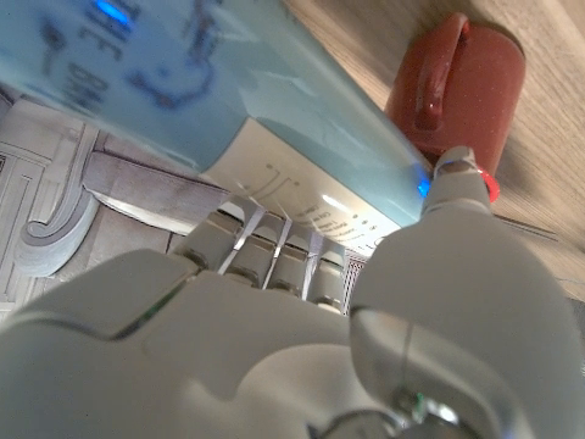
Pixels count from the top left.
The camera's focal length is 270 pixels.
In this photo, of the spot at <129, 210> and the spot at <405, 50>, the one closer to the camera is the spot at <405, 50>.
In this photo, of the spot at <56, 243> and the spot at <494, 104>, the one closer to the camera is the spot at <494, 104>.
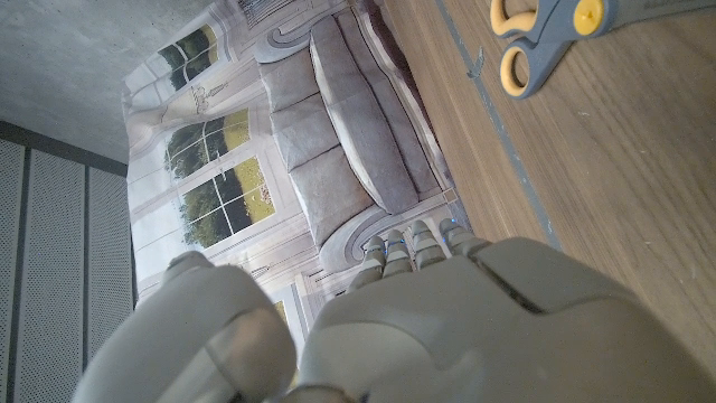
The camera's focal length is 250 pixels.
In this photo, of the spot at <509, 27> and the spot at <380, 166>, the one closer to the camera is the spot at <509, 27>.
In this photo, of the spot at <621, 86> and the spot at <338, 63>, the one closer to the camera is the spot at <621, 86>.
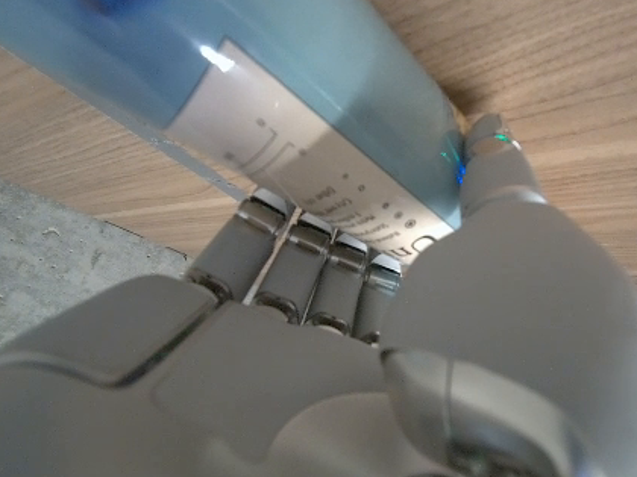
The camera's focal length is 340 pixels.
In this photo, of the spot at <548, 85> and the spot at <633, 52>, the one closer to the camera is the spot at <633, 52>.
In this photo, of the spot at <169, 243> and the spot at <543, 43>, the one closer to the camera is the spot at <543, 43>.
